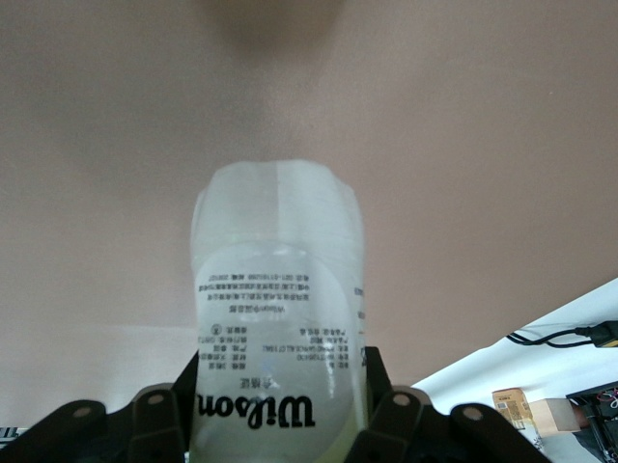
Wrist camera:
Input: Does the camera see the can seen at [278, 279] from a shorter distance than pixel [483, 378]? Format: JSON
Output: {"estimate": true}
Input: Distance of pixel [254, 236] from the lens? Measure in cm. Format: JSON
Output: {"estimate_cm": 12.7}
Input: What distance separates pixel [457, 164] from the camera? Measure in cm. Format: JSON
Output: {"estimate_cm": 27.5}
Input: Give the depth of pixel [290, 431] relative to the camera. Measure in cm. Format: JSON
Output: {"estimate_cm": 10.8}
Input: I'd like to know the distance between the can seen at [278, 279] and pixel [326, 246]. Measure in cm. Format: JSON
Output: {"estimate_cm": 2.1}
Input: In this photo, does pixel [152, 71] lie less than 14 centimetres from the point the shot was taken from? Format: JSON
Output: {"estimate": false}
